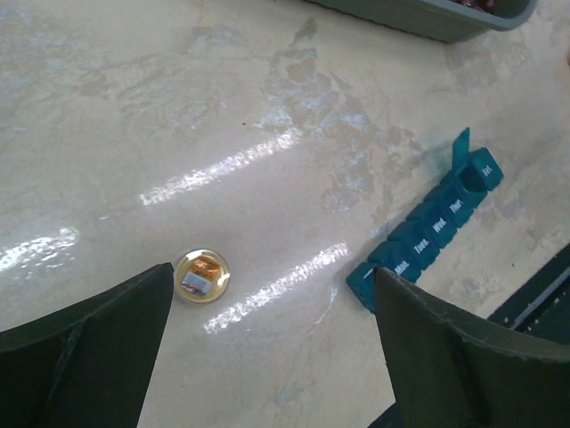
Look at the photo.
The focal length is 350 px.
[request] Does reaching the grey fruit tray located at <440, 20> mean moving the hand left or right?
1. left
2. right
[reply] 2
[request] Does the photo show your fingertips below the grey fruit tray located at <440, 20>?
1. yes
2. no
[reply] 1
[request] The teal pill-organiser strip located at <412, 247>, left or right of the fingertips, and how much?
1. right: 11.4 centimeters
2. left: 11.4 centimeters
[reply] 1
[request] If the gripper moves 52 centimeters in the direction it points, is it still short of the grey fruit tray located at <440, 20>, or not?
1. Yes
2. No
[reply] 2
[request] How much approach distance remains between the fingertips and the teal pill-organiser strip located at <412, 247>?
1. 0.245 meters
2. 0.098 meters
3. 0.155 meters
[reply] 2
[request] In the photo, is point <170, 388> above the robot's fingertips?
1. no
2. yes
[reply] 1
